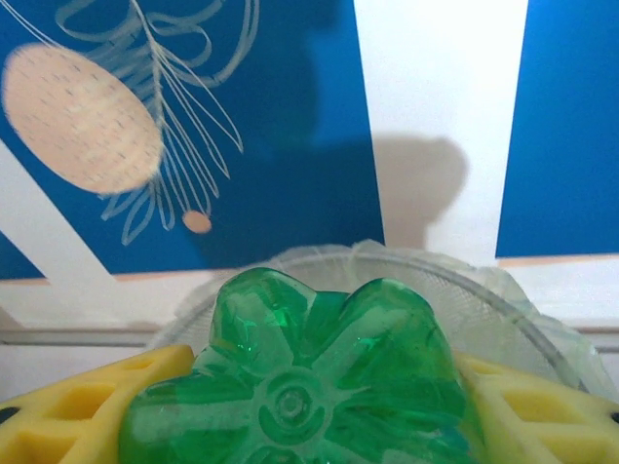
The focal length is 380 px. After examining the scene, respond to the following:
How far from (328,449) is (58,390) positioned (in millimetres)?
50

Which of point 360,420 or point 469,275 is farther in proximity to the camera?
point 469,275

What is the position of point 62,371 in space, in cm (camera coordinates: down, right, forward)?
(23.1, -40.7, 62.4)

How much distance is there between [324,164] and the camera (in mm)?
394

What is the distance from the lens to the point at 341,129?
364 millimetres

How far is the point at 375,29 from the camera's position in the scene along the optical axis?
0.992 ft

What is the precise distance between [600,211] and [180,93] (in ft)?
1.413

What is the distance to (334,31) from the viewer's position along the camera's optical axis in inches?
12.11

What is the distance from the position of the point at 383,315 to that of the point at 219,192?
391mm

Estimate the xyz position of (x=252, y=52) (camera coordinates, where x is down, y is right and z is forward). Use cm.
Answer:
(-15.5, -4.9, 32.8)

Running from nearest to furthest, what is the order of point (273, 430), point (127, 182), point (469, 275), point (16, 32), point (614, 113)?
1. point (273, 430)
2. point (469, 275)
3. point (614, 113)
4. point (16, 32)
5. point (127, 182)

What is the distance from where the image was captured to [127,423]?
2.41 inches

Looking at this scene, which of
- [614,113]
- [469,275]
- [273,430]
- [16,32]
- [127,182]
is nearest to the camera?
[273,430]

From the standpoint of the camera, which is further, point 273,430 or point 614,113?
point 614,113

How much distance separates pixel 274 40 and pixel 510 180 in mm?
258

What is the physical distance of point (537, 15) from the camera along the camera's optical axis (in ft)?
0.920

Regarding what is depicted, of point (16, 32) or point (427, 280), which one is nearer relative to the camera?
point (427, 280)

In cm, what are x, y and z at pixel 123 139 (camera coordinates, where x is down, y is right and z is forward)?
(-9.9, -20.0, 40.9)

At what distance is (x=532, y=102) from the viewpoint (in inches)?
12.70

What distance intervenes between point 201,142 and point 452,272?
11.04 inches

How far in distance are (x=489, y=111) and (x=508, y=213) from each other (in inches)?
4.76

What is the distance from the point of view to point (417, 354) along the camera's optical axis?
6.9 cm

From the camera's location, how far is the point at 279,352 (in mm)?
69
